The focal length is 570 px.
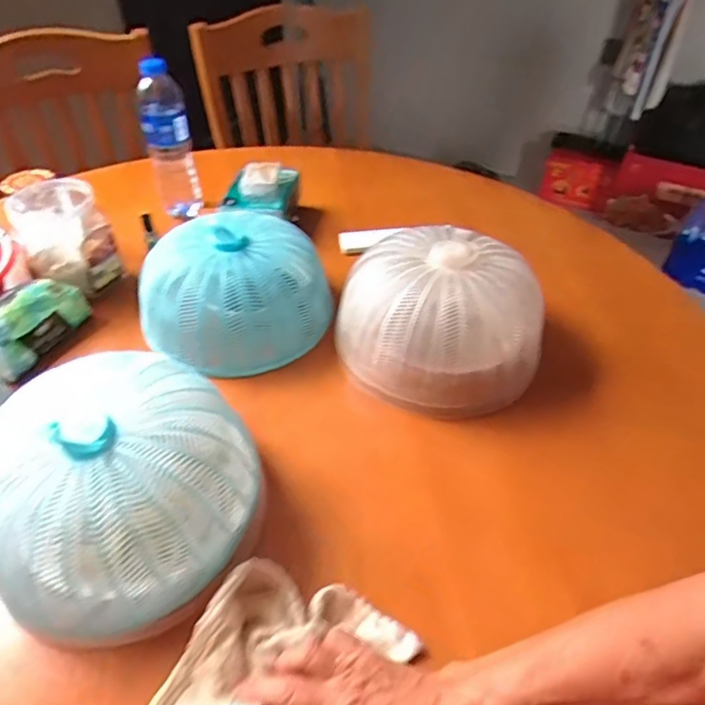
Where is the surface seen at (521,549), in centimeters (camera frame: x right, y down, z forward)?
(16.3, 19.0, 55.3)

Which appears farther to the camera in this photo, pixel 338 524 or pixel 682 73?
pixel 682 73

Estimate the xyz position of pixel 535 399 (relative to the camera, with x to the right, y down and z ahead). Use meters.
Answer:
(0.219, 0.057, 0.689)

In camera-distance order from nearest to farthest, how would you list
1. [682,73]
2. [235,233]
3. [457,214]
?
[235,233], [457,214], [682,73]

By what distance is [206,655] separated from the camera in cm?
44.1

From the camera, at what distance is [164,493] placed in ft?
1.42

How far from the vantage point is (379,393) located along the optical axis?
638 mm

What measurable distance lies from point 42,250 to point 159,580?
480 mm

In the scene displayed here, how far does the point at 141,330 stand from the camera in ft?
2.34

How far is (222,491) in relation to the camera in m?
0.47

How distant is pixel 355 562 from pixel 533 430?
10.32 inches

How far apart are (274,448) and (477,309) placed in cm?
25.9

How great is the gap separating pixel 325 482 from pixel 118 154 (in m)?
0.99

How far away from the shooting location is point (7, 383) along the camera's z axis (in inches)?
25.69

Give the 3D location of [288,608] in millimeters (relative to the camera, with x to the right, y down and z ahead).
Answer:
(-53, 212, 474)

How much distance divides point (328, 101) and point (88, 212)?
1230 mm

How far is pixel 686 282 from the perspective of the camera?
1.92 metres

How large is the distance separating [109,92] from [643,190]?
1829mm

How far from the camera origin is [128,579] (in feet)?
1.40

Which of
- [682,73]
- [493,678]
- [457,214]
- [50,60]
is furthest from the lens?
[682,73]

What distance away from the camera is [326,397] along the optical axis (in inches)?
25.60

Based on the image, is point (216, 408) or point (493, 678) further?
point (216, 408)

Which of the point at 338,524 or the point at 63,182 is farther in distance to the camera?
the point at 63,182
